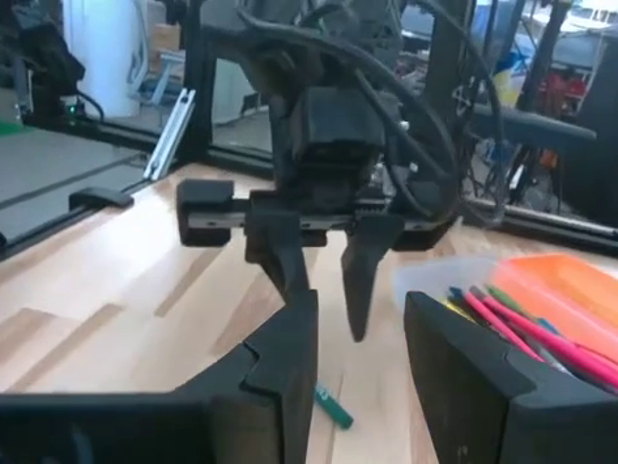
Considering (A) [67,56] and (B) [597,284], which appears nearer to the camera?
(B) [597,284]

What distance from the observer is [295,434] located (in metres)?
0.073

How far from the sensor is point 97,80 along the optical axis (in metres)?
3.141

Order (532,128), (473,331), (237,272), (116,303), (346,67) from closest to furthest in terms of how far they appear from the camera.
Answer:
(473,331) < (346,67) < (116,303) < (237,272) < (532,128)

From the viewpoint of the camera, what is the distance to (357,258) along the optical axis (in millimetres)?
267

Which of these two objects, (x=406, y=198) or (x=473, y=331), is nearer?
(x=473, y=331)

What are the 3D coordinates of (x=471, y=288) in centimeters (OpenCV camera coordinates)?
(15.6, 5.4, 40.5)

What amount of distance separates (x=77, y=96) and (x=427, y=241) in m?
0.633

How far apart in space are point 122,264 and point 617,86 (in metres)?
4.666

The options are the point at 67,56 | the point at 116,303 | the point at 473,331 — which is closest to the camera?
the point at 473,331

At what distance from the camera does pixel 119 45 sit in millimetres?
3175

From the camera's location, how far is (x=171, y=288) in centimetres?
34.4

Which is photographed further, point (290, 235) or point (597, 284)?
point (597, 284)

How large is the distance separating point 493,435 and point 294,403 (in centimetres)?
3.1

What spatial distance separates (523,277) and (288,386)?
388mm

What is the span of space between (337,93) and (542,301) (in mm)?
268

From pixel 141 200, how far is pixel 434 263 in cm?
33.1

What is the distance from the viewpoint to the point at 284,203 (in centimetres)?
26.8

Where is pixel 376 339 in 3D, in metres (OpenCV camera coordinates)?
(0.053, 0.083, 0.330)

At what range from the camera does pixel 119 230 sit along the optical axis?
0.418 metres

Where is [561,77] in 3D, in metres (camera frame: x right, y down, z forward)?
(2.640, -1.614, 4.357)

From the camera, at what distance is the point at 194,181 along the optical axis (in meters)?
0.258

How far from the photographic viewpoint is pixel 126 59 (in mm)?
3219
